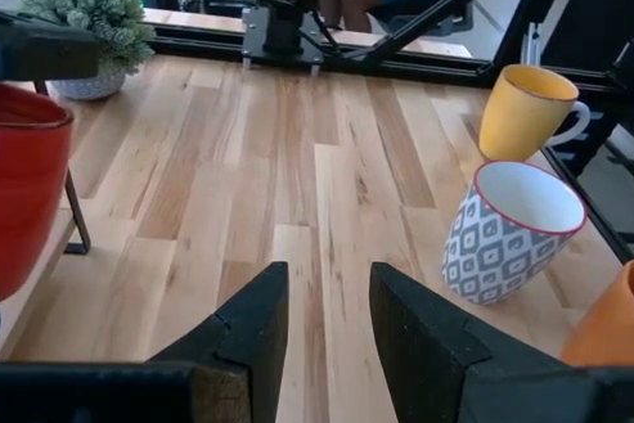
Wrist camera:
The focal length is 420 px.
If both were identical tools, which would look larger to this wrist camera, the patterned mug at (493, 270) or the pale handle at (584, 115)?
the patterned mug
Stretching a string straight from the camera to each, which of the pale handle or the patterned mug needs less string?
the patterned mug
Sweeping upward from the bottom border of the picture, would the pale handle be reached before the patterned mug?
no
